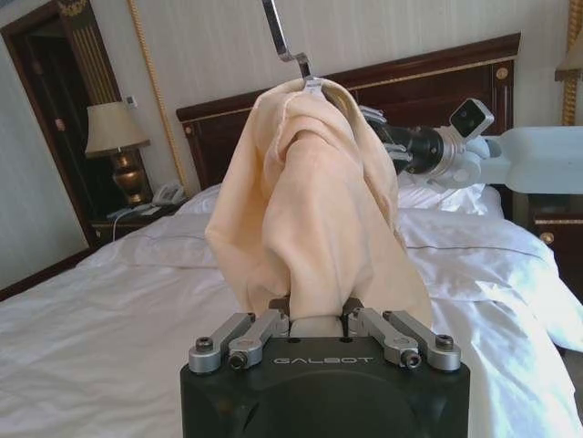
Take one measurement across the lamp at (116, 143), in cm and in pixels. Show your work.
Actual size: about 57.7 cm
Endpoints: (115, 102), (118, 186)
Size in pixels = sqrt((118 - 115)^2 + (186 - 102)^2) = 84 px
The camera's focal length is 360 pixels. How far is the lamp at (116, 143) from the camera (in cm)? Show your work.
Distance = focal length * actual size / size in pixels = 360 * 57.7 / 84 = 247.3 cm
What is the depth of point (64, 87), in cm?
325.7
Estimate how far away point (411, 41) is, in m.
1.693
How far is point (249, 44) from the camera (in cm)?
206.2
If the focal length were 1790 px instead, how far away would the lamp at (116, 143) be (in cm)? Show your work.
Distance = focal length * actual size / size in pixels = 1790 * 57.7 / 84 = 1229.6 cm
